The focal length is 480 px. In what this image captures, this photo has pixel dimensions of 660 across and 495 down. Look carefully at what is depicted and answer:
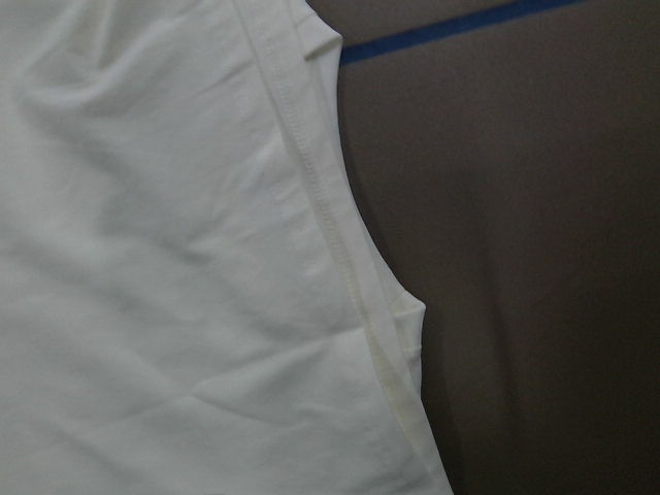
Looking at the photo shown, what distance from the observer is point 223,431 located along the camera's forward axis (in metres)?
0.285

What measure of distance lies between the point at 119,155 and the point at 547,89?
10.17 inches

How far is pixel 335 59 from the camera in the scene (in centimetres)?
27.9

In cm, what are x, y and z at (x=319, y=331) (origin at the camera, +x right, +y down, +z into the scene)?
(-0.7, 5.0, 27.9)

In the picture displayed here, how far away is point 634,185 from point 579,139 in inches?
1.51

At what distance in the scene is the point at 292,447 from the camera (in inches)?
11.02

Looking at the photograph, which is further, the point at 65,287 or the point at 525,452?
the point at 65,287

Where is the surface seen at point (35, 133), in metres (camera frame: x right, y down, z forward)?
(-0.194, -0.074, 0.312)

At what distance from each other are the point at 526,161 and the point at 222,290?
191 millimetres

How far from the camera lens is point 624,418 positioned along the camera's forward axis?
0.256m

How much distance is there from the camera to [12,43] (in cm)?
31.9

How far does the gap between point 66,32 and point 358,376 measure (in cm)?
29.0

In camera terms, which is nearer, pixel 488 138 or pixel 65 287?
pixel 488 138

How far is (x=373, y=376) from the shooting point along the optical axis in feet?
0.896

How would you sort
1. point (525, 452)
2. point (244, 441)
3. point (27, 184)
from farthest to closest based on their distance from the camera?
point (27, 184), point (244, 441), point (525, 452)

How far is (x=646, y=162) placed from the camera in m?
0.259

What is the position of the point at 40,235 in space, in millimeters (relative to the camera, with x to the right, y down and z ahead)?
(-187, -7, 306)

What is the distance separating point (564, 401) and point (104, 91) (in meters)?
0.332

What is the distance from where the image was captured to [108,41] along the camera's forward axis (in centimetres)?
30.6

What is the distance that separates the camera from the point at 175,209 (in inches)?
11.45

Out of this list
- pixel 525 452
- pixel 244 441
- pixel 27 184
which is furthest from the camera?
pixel 27 184

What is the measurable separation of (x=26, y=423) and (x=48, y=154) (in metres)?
0.173

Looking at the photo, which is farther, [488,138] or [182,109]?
[182,109]
